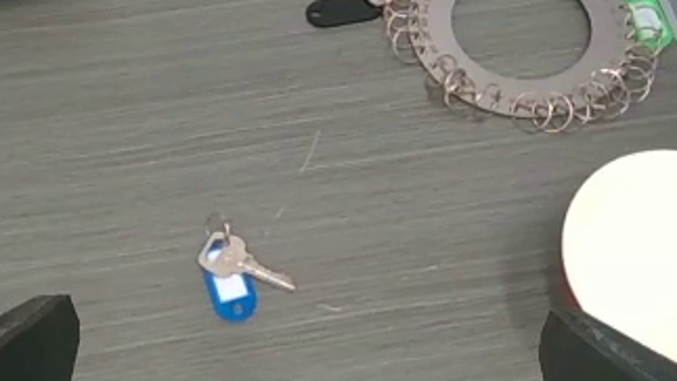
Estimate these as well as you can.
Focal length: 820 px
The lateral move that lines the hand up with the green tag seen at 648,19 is eight inches to the right.
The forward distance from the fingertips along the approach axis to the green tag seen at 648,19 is fourteen inches.
